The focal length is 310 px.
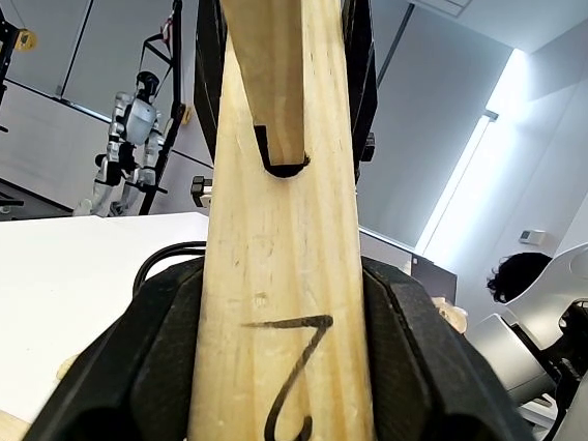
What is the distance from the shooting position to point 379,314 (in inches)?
2.79

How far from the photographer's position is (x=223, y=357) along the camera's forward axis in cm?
6.9

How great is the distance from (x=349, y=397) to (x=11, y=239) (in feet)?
2.224

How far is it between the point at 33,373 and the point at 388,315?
1.251ft

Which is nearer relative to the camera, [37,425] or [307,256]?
[37,425]

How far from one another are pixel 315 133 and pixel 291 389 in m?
0.069

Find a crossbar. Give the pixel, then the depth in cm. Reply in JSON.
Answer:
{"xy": [270, 60], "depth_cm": 6.0}

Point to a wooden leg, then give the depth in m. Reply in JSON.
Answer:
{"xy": [281, 310], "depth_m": 0.073}

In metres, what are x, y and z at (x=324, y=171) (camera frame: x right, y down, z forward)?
(0.009, -0.014, 0.089)

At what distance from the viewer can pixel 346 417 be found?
0.210ft

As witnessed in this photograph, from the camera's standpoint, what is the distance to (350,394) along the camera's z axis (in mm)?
66

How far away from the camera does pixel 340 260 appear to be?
0.079 meters

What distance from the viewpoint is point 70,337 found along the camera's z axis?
36.6 cm

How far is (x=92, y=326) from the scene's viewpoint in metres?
0.401

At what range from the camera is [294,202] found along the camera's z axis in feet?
0.277

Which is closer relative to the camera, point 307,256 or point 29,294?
point 307,256

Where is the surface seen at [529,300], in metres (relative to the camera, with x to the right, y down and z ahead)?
(0.192, 0.066, 0.256)
